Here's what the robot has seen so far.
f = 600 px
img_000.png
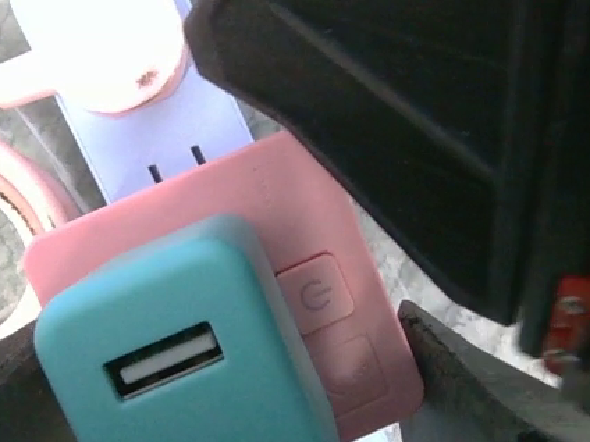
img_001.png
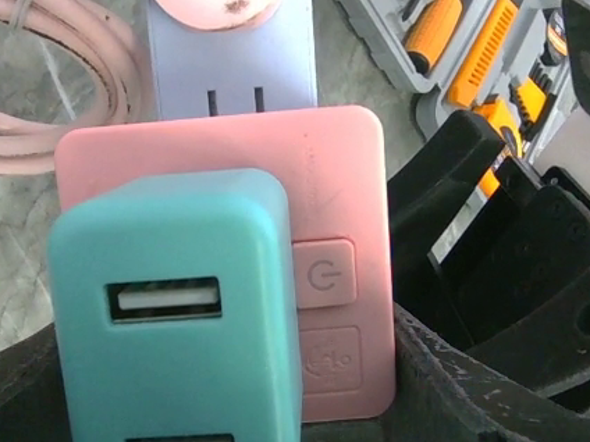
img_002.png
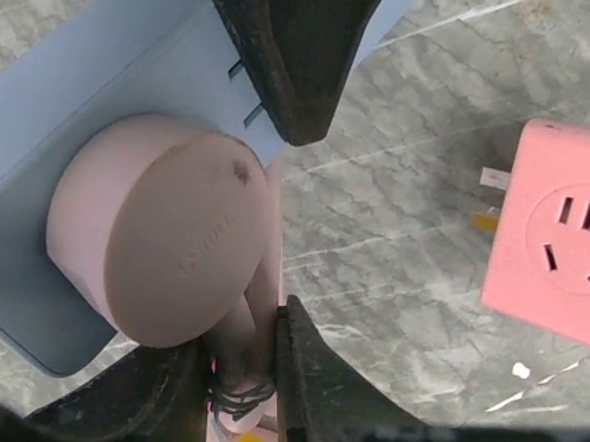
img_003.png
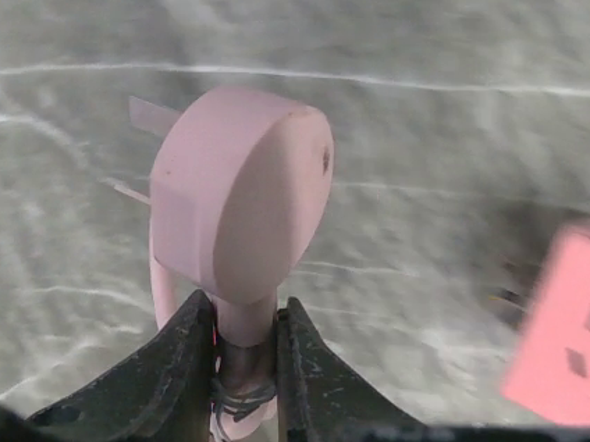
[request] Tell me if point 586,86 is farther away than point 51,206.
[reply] no
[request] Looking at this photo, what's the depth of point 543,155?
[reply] approx. 226 mm
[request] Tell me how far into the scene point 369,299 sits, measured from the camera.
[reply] approx. 248 mm
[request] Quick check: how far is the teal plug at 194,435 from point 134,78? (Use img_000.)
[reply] approx. 92 mm
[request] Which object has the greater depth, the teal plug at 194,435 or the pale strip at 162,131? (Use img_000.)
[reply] the pale strip
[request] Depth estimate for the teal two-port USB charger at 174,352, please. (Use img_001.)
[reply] approx. 78 mm
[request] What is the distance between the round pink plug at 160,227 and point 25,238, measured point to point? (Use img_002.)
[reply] approx. 21 mm
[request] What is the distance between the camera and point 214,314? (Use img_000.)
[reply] approx. 84 mm
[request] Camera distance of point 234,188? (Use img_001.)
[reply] approx. 83 mm
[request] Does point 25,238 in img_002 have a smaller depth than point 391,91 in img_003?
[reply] yes
